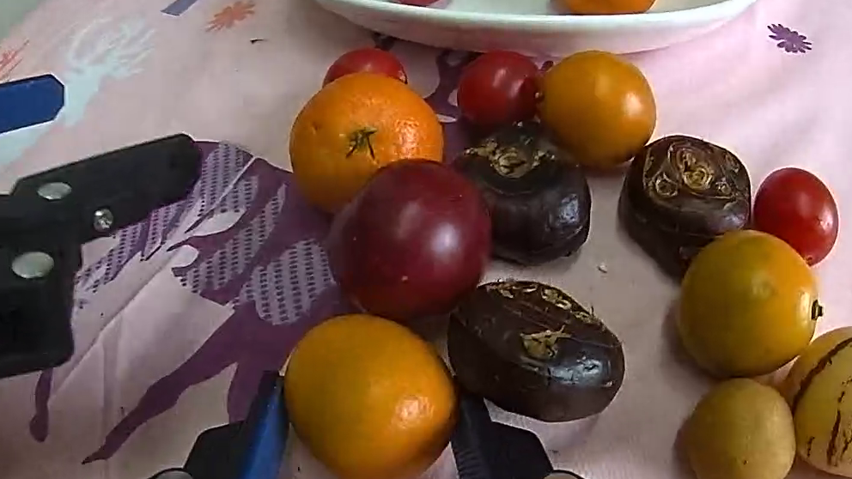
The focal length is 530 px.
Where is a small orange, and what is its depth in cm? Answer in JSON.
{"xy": [364, 122], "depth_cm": 14.0}
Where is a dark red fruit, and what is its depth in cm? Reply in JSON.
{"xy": [407, 245], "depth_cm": 10.9}
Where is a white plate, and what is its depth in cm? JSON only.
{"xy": [502, 2], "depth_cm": 22.1}
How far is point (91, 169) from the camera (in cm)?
10.7
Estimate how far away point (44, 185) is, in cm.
9.6
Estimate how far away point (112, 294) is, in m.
0.175
